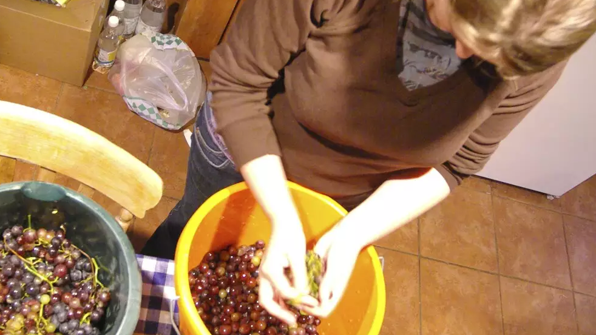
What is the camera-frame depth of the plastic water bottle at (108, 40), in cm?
225.8
